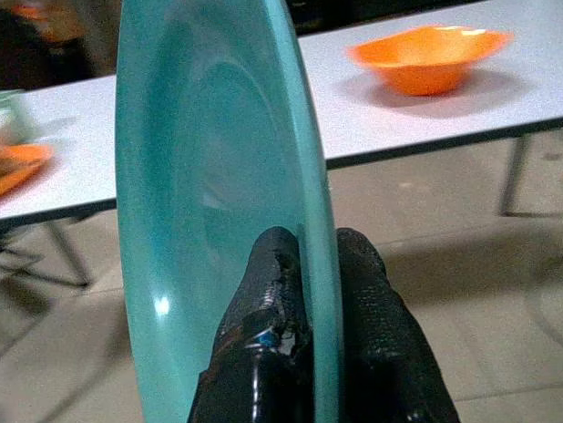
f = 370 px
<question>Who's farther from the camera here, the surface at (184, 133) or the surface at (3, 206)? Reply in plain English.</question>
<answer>The surface at (3, 206) lies farther out.</answer>
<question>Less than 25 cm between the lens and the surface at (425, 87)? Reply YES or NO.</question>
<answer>NO</answer>
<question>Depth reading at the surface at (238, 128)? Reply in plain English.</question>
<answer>Its depth is about 11.7 cm.</answer>
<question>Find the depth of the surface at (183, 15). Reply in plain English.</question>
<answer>12.0 cm, roughly.</answer>
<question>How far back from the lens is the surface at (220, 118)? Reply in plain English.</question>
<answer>About 12.7 cm.</answer>
